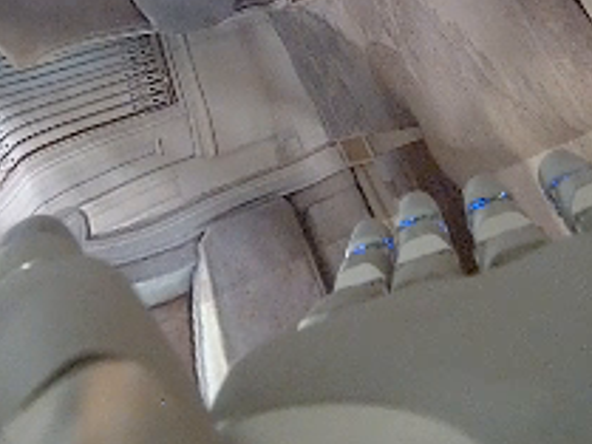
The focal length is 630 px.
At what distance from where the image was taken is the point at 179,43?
0.582 meters

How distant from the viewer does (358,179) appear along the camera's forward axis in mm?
490

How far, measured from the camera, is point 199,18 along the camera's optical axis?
1.977 ft

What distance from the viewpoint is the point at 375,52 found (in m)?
0.556

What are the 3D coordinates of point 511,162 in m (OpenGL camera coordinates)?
(0.168, 0.045, -0.486)

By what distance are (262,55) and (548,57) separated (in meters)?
0.248

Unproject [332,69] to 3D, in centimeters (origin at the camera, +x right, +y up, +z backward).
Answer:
(3.3, 12.8, -55.2)

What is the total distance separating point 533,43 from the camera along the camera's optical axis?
51.1 cm

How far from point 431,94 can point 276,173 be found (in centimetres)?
14.8

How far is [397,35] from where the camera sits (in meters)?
0.553

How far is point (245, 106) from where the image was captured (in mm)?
533

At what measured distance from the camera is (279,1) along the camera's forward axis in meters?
0.602

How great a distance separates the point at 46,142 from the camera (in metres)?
0.536

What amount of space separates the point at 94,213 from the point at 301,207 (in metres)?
0.167

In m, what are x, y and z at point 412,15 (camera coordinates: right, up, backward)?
(0.106, 0.175, -0.553)
